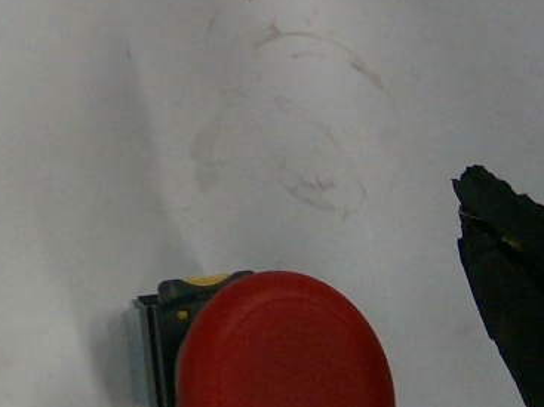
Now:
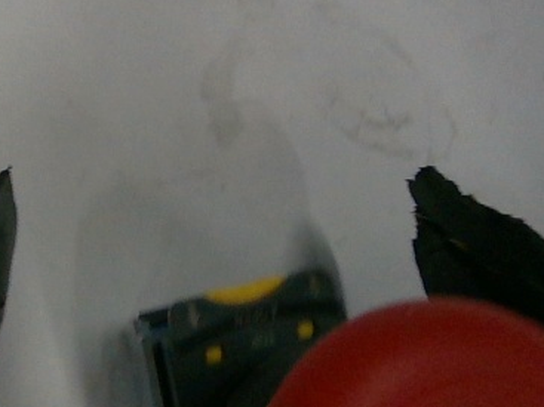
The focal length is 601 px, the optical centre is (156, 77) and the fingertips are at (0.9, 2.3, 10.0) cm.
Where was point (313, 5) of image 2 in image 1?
[273, 99]
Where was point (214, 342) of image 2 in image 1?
[183, 307]
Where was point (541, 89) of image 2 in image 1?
[428, 171]
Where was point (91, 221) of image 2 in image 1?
[107, 237]
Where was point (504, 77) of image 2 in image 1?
[402, 161]
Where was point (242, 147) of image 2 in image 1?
[216, 193]
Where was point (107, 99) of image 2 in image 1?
[123, 153]
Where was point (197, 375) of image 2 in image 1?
[172, 327]
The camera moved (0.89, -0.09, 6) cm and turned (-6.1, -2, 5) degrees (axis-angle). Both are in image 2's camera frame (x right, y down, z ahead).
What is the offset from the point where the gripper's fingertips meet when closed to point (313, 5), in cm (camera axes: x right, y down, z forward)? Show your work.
Match in image 1: (273, 99)
Lens distortion: small, but the shift is too small to rely on once the turn is undone
Depth by eye ~ 14.2 cm
Right of the camera = (x - centre x) * depth / focal length = (313 - 156) * 14.2 / 601 = 3.7 cm
Down from the camera = (y - centre y) * depth / focal length = (5 - 77) * 14.2 / 601 = -1.7 cm
From the fingertips = (right, down, depth) - fingertips = (3.7, -1.7, 14.2) - (0.9, 2.3, 10.0) = (2.8, -4.0, 4.2) cm
Between the fingers? no
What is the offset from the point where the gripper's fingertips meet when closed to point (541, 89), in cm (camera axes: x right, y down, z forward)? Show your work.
Match in image 1: (428, 171)
Lens distortion: small
Corrected for the turn = (428, 171) rotated by (6.1, 2, -5) degrees = (456, 82)
Disparity in x = 456 - 541 = -85 px
Pixels from centre = 456 - 156 = 300 px
Depth = (focal length * move right - pixels from centre * move ahead) / disparity = (601 * 0.89 - 300 * 6) / (-85) = (534.89 - 1800) / (-85) = -1265.11 / (-85) = 14.9 cm
Right of the camera = (x - centre x) * depth / focal length = (541 - 156) * 14.9 / 601 = 9.5 cm
Down from the camera = (y - centre y) * depth / focal length = (89 - 77) * 14.9 / 601 = 0.3 cm
From the fingertips = (right, down, depth) - fingertips = (9.5, 0.3, 14.9) - (0.9, 2.3, 10.0) = (8.6, -2.0, 4.9) cm
Between the fingers? no
